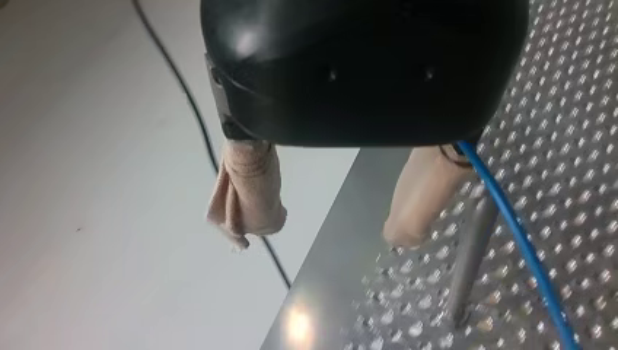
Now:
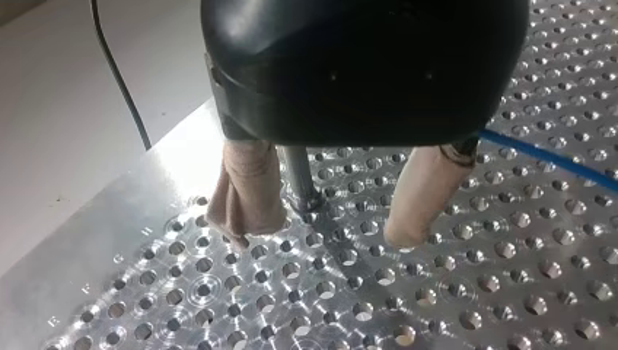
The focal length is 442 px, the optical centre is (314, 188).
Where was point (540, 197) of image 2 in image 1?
out of view
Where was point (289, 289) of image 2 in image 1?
out of view
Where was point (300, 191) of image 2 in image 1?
[457, 315]
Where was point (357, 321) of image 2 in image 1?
out of view
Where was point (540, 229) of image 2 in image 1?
out of view
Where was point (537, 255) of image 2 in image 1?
out of view
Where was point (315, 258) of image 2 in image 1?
out of view
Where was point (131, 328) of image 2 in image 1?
out of view
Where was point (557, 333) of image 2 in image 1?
out of view
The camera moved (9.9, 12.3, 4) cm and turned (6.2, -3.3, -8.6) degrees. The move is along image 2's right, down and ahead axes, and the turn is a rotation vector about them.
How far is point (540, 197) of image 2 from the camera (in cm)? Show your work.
Same point in image 1: out of view, so can't triangulate
Depth ≈ 22.3 cm
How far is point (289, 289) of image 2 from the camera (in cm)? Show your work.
Same point in image 1: out of view, so can't triangulate
Depth ≈ 20.6 cm
